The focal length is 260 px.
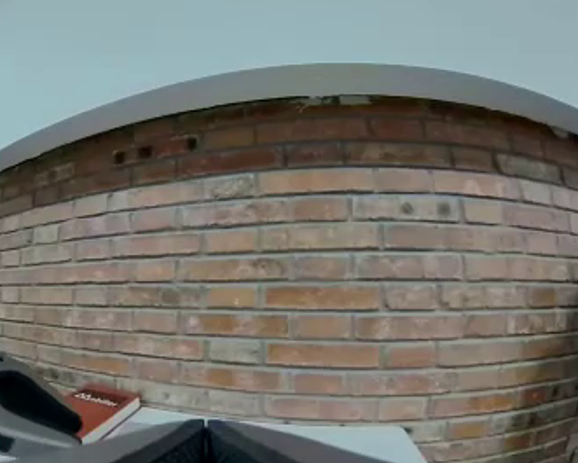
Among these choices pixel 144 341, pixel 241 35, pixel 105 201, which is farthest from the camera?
pixel 105 201

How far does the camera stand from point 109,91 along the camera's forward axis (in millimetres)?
433

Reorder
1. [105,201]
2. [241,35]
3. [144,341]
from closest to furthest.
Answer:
[241,35], [144,341], [105,201]

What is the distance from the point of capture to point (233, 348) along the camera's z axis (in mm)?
488

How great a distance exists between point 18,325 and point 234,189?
0.75 meters

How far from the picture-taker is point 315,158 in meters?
0.56

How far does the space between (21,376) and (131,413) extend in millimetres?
392

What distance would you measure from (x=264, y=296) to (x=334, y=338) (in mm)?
159

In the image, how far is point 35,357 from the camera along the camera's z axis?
462 millimetres

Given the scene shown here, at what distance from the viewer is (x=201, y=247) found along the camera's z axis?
1.713 feet

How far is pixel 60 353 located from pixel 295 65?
0.85 metres

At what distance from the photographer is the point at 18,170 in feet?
1.82

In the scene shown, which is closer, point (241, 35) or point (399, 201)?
point (241, 35)

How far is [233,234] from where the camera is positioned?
52.7 centimetres

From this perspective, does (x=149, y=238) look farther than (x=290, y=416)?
Yes

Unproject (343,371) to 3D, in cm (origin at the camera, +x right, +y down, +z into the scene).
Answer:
(11.7, 26.7, 48.4)

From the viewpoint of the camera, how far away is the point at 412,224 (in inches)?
21.03

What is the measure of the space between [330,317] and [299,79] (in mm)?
444

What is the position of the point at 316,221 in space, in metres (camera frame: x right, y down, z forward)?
(0.055, -0.021, 0.534)

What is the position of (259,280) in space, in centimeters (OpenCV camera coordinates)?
(-5.6, 9.5, 51.3)

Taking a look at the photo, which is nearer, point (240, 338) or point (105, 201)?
point (240, 338)

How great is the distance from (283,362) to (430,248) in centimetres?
36.6

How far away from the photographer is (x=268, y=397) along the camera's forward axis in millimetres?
472
